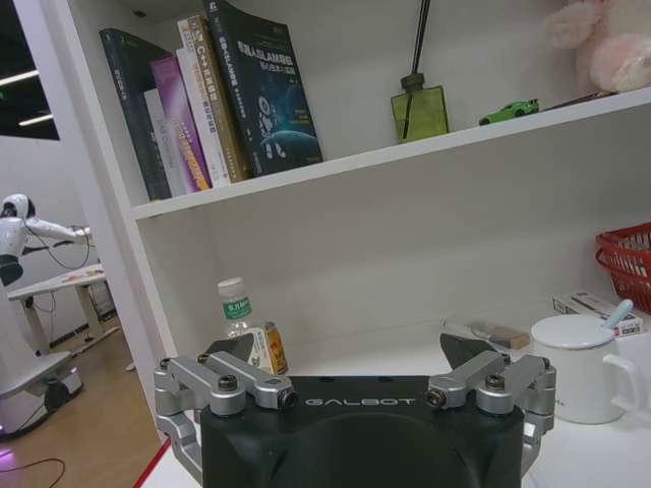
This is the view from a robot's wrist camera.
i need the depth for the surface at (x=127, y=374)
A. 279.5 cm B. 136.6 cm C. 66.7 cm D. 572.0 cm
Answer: A. 279.5 cm
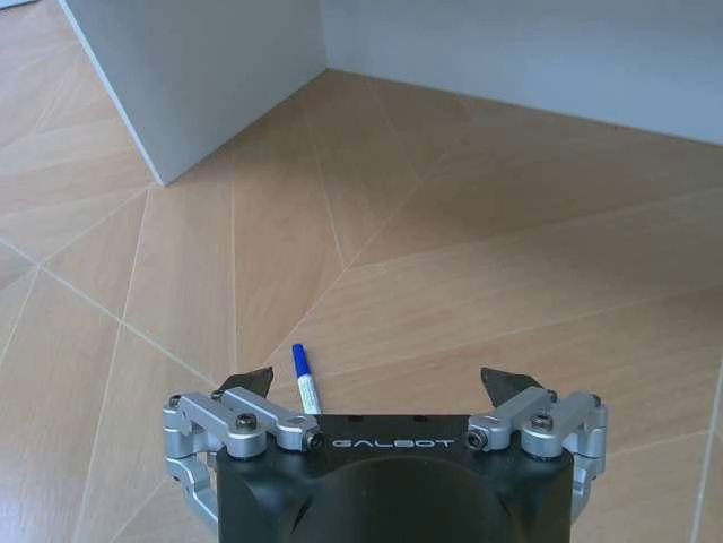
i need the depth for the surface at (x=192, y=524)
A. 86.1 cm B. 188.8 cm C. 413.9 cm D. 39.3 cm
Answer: D. 39.3 cm
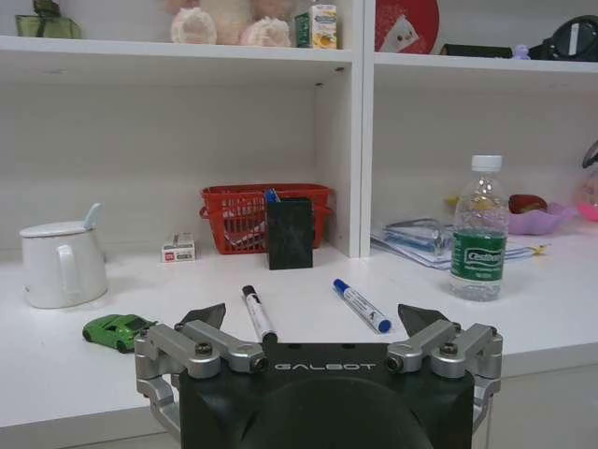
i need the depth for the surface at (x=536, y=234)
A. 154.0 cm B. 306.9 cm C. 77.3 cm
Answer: C. 77.3 cm
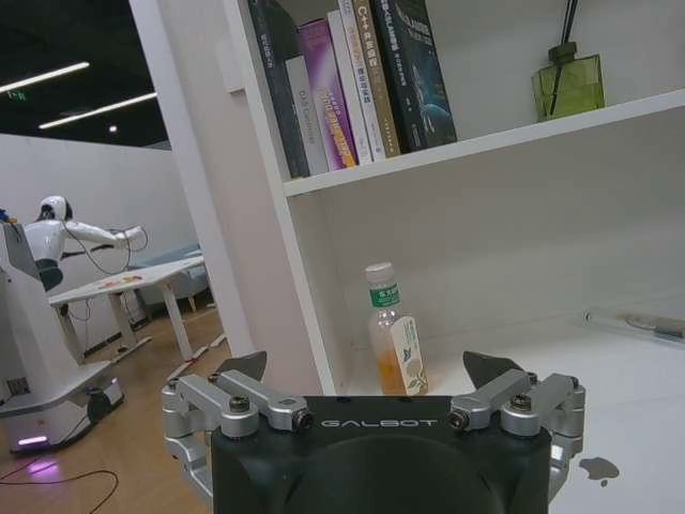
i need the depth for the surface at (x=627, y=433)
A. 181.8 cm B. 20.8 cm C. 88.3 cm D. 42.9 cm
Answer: D. 42.9 cm
